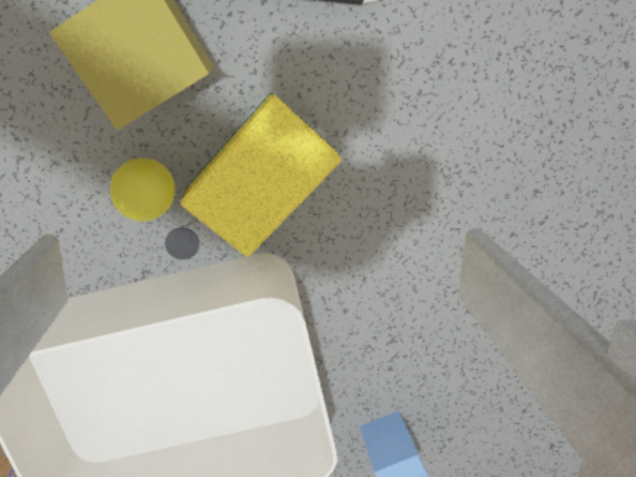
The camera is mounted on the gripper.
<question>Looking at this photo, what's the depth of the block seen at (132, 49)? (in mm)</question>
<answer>227</answer>
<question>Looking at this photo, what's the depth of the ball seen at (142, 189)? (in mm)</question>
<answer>274</answer>
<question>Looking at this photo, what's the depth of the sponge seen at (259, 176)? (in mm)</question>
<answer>293</answer>
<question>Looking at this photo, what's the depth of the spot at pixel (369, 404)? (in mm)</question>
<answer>411</answer>
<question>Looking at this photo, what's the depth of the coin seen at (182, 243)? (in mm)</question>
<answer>330</answer>
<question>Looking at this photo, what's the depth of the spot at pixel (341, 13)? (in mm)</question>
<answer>290</answer>
